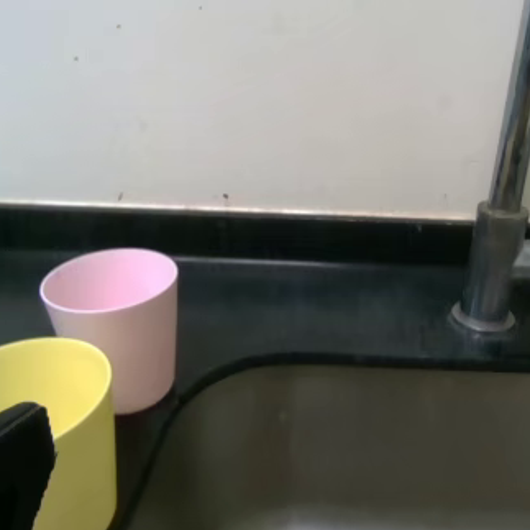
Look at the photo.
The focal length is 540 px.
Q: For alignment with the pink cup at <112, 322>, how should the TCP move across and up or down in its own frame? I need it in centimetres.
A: 11.1 cm left; 9.2 cm down.
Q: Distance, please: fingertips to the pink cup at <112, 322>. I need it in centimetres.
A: About 22.1 cm.
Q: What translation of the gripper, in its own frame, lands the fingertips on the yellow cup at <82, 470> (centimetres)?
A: 9.8 cm left; 10.9 cm down; 8.5 cm forward.
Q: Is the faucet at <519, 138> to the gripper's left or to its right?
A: Right.
